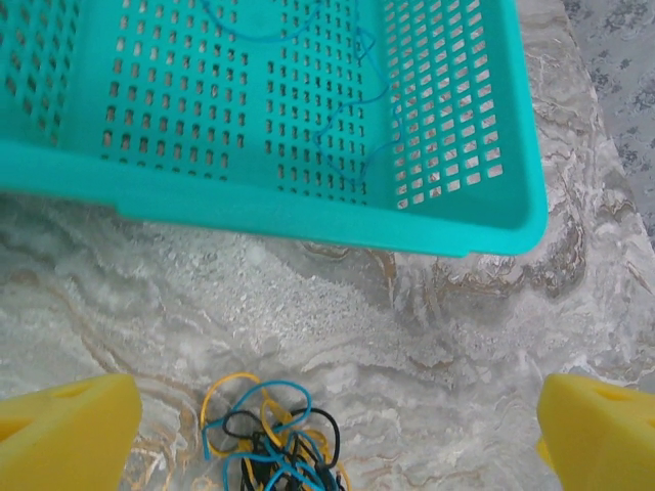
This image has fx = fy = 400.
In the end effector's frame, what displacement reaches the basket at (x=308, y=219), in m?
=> Approximately 0.011 m left, 0.018 m up and 0.065 m forward.
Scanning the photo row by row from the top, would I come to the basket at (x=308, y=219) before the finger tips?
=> Yes.
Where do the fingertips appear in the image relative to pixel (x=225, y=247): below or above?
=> In the image, the fingertips are below pixel (x=225, y=247).
